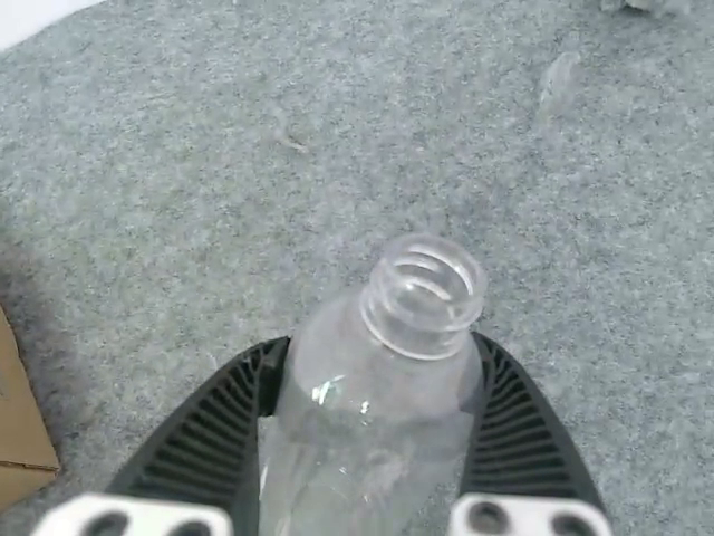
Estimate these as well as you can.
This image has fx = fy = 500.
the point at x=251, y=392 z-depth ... 11.0 cm
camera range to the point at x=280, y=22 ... 37.0 cm
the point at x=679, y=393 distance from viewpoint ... 22.9 cm
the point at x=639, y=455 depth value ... 21.9 cm
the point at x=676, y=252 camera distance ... 26.0 cm
